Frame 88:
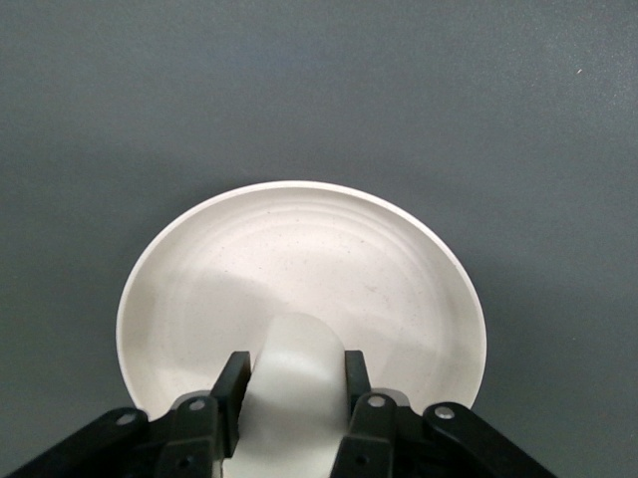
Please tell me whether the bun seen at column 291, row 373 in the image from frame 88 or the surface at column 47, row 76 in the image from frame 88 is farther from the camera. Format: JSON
{"result": "surface at column 47, row 76 in the image from frame 88"}
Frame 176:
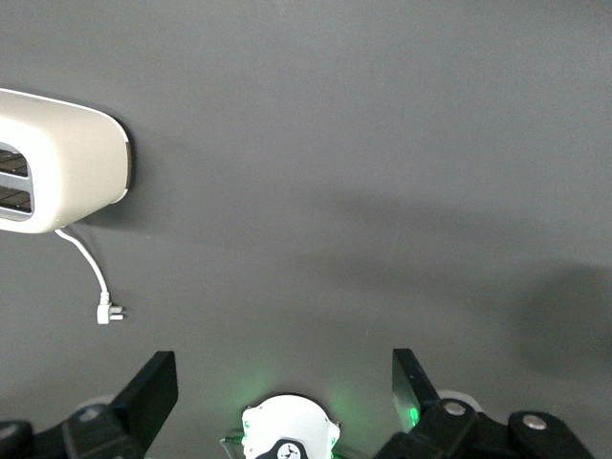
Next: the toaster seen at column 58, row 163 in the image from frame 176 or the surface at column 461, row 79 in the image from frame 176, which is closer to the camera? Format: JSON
{"result": "toaster seen at column 58, row 163 in the image from frame 176"}
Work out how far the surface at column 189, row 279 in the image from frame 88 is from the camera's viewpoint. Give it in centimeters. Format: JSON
{"result_cm": 21.6}
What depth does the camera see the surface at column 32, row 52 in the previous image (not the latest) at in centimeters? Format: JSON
{"result_cm": 19.0}
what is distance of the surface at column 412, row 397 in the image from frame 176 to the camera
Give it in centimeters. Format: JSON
{"result_cm": 12.0}
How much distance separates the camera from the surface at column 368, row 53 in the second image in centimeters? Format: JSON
{"result_cm": 46.7}
